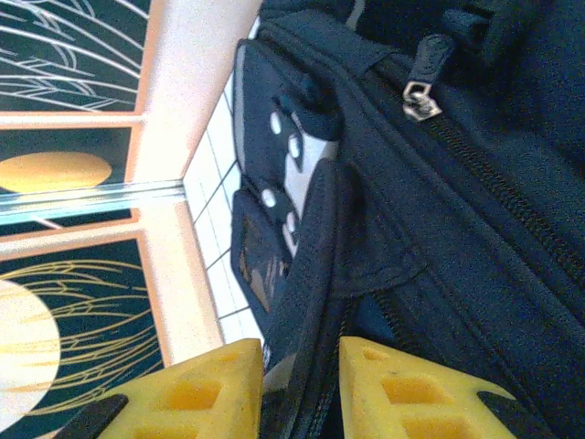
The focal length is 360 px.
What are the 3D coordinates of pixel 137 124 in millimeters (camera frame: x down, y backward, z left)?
(-153, -559, 241)

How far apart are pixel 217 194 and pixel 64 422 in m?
0.471

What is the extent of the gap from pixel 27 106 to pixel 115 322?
0.416m

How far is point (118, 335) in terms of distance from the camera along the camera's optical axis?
2.261 ft

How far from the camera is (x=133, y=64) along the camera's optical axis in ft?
1.433

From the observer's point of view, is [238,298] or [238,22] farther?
[238,298]

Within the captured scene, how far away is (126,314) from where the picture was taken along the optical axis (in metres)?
0.706

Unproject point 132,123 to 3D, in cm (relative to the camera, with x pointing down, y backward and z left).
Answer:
(-15.4, -55.0, 24.4)

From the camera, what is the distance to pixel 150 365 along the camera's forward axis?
27.43 inches

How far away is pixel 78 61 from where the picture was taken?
409mm

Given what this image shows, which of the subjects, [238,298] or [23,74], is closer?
[23,74]

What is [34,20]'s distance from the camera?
1.137ft

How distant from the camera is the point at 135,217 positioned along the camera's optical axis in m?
0.770

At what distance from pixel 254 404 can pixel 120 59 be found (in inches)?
18.07

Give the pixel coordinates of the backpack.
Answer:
(475, 183)

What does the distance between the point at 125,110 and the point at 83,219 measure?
1.031ft

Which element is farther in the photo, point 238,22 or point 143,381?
point 238,22

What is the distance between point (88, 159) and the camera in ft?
2.017
